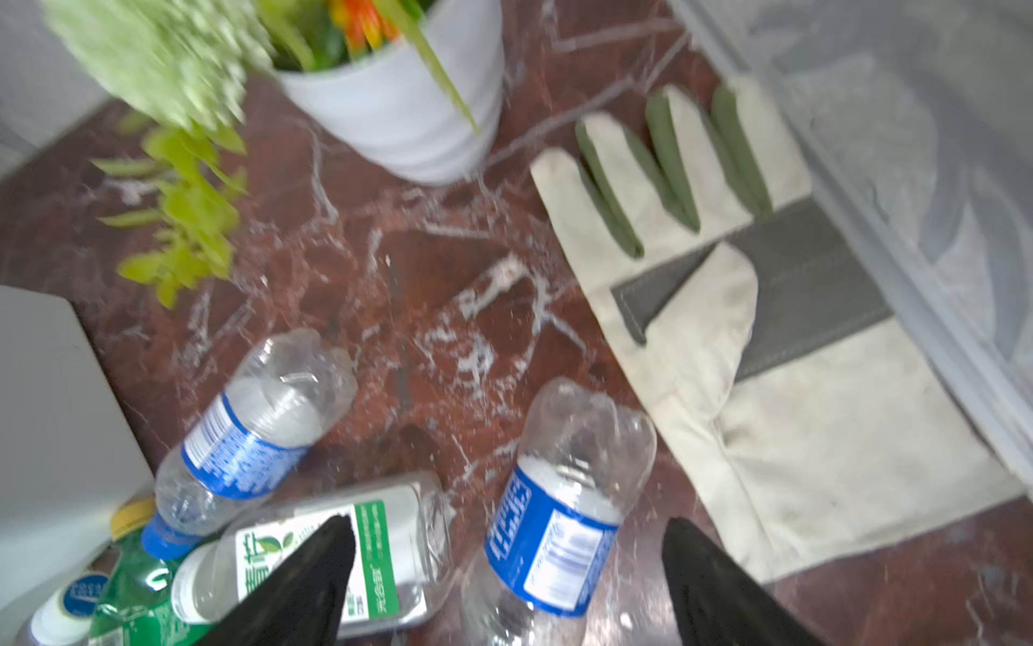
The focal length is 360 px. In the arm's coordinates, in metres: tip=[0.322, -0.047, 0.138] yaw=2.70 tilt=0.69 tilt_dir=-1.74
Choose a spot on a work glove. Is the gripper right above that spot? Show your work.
Work glove: at (810, 447)
Going straight down, the gripper lands at: (533, 478)
Error right in the image: about 0.138 m
Error up in the image: about 0.008 m
Image right, in the arm's axes = (cos(yaw), sin(yaw)) = (cos(2.70), sin(2.70)) = (-0.904, 0.427)
Image up, in the arm's axes = (-sin(yaw), cos(yaw)) = (-0.427, -0.904)
Move = error right * image right + error up * image up = 0.138 * (-0.904, 0.427) + 0.008 * (-0.427, -0.904) = (-0.128, 0.052) m
New position = tip + move = (0.322, -0.047) + (-0.128, 0.052) = (0.194, 0.005) m
Distance to move = sqrt((-0.128)^2 + 0.052^2) = 0.138 m
Lined up (within 0.02 m)? 0.138 >= 0.02, so no
